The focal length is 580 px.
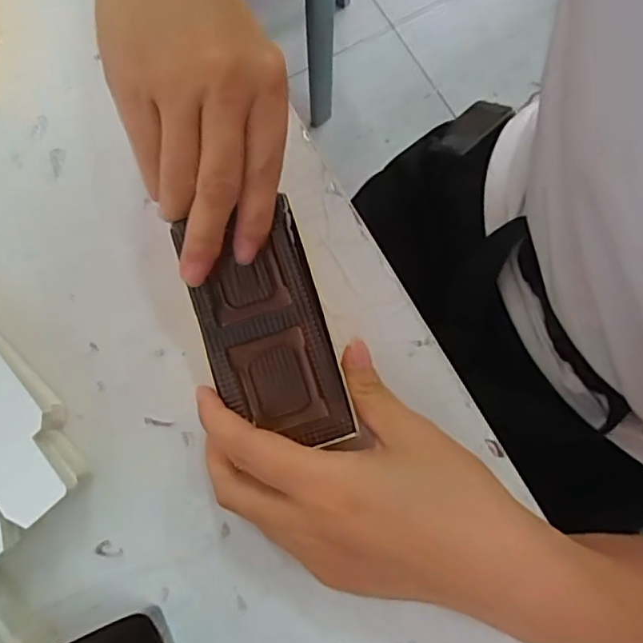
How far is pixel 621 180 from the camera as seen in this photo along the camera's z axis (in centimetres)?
27.1

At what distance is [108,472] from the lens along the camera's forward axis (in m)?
0.270

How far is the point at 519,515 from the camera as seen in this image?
22.4 cm

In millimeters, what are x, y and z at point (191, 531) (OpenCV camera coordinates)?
(-61, 97, 268)

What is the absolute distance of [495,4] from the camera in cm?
116.8

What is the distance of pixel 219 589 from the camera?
10.29 inches

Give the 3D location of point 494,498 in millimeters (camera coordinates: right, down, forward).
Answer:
(62, 64, 223)

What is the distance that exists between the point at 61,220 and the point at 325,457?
0.188 m

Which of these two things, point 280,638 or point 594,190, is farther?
point 594,190

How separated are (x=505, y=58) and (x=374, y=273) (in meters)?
0.998

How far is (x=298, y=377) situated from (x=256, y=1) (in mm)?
1039

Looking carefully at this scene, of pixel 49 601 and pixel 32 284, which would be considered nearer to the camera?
pixel 49 601

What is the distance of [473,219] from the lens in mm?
428

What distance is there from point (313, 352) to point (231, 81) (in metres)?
0.115

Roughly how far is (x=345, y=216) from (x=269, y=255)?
6.7 cm

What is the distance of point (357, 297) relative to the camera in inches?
11.56

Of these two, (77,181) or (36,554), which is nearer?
(36,554)

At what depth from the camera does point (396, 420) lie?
0.789 feet

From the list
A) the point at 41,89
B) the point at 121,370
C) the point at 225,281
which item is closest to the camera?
the point at 225,281

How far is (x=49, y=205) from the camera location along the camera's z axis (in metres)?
0.295

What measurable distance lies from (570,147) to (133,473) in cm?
26.6

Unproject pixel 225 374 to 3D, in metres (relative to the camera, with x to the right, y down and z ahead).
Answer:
(-0.042, 0.022, 0.247)

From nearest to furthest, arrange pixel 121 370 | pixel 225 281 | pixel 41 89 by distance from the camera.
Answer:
pixel 225 281
pixel 121 370
pixel 41 89
